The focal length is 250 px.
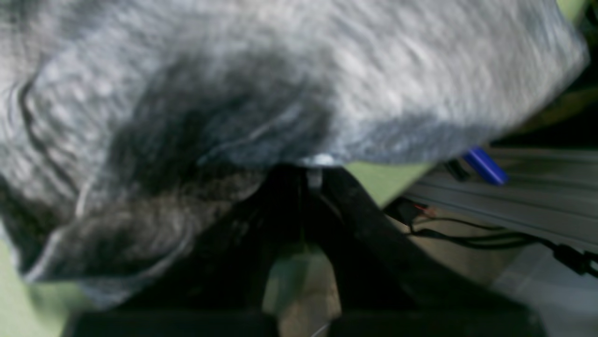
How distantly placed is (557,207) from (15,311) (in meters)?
0.341

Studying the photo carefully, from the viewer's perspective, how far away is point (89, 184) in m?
0.088

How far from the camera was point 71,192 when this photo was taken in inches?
3.43

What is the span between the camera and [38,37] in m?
0.083

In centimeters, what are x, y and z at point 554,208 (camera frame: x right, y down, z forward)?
(21.3, 3.1, 21.2)

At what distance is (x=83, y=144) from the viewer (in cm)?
8.6

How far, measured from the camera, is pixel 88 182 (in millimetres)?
88

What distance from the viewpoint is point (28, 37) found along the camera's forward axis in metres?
0.083

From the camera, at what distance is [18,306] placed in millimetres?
87

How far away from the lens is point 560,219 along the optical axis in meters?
0.212

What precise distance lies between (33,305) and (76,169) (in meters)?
0.052

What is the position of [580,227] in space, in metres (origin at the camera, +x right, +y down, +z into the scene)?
(0.229, 0.047, 0.206)

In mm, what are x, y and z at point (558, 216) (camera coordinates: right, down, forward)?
(216, 38, 212)

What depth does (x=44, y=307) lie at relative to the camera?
8.9 cm
